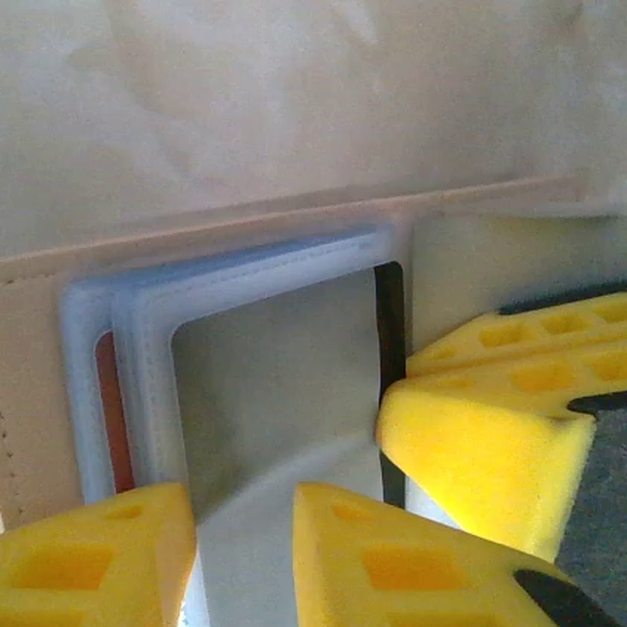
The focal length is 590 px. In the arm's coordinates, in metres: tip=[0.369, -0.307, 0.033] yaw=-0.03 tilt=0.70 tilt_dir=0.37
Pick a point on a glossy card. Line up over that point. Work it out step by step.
Glossy card: at (269, 382)
Where the gripper would land: (214, 494)
Error right in the image ≈ 0.012 m
Error up in the image ≈ 0.017 m
Image right, in the arm's axes = (cos(yaw), sin(yaw)) = (cos(-0.03), sin(-0.03)) = (1.000, -0.030)
Image up, in the arm's axes = (-sin(yaw), cos(yaw)) = (0.030, 1.000)
Move = error right × image right + error up × image up = 0.012 × (1.000, -0.030) + 0.017 × (0.030, 1.000) = (0.013, 0.017) m
Target = tip + move = (0.369, -0.307) + (0.013, 0.017) = (0.382, -0.290) m
Distance to move = √(0.013² + 0.017²) = 0.021 m
Lined up already (within 0.02 m)? 0.021 ≥ 0.02, so no
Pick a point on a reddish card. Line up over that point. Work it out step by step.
Reddish card: at (109, 410)
Where the gripper would land: (214, 494)
Error right in the image ≈ -0.017 m
Error up in the image ≈ 0.018 m
Image right, in the arm's axes = (cos(yaw), sin(yaw)) = (cos(-0.03), sin(-0.03)) = (1.000, -0.030)
Image up, in the arm's axes = (-sin(yaw), cos(yaw)) = (0.030, 1.000)
Move = error right × image right + error up × image up = -0.017 × (1.000, -0.030) + 0.018 × (0.030, 1.000) = (-0.016, 0.019) m
Target = tip + move = (0.369, -0.307) + (-0.016, 0.019) = (0.353, -0.288) m
Distance to move = √((-0.016)² + 0.019²) = 0.025 m
Lined up already (within 0.02 m)? 0.025 ≥ 0.02, so no
